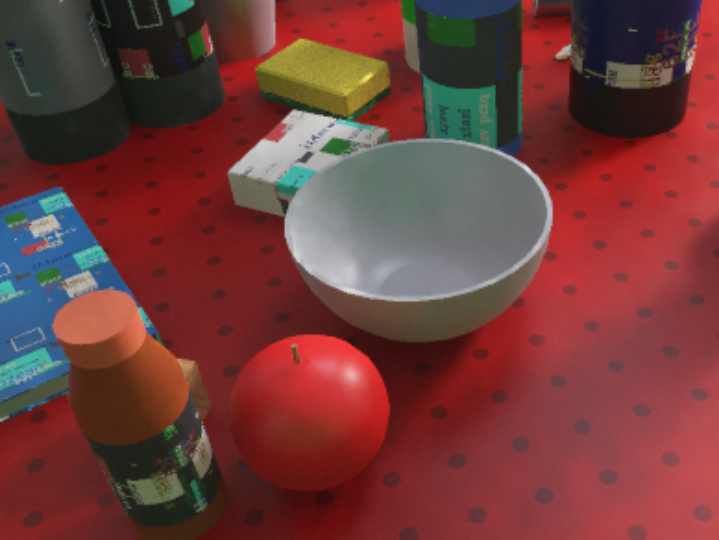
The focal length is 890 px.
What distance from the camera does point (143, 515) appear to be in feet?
1.317

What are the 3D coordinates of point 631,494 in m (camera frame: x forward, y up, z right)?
(0.400, -0.105, 0.126)

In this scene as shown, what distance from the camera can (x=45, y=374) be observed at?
1.619ft

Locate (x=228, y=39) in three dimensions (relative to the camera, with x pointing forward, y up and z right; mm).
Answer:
(756, 185, -103)

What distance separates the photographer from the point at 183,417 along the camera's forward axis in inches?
14.98

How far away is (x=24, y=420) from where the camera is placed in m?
0.488

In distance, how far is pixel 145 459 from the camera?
1.235 ft

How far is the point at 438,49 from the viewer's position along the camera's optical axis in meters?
0.567

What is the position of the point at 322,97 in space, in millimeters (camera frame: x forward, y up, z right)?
(675, 126, -25)

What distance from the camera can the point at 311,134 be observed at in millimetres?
621

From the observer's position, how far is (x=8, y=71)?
632mm

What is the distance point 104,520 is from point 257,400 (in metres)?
0.103

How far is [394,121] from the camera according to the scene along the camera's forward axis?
0.676 m
